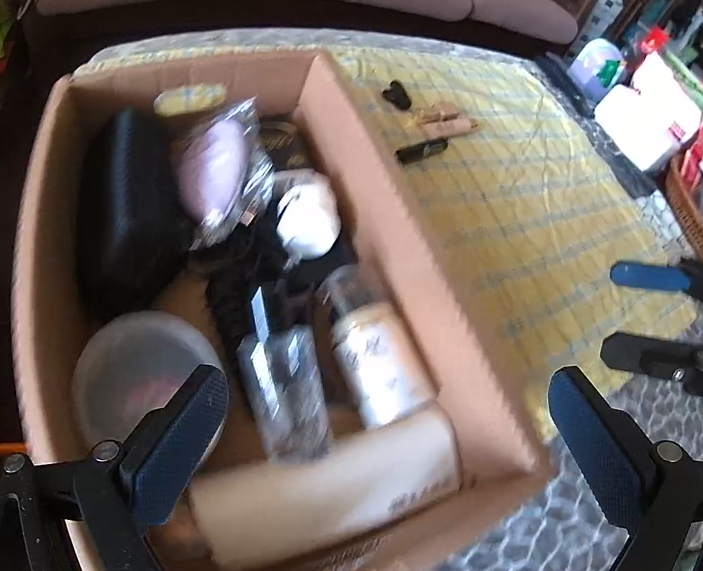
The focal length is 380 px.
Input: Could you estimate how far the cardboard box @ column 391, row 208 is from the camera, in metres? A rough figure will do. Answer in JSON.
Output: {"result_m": 0.23}
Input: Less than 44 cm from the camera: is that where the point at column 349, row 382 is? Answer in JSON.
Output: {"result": true}
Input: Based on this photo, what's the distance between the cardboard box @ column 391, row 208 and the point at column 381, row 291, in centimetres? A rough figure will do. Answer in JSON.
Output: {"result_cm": 5}
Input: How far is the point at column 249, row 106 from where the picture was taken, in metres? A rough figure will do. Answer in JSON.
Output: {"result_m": 0.27}
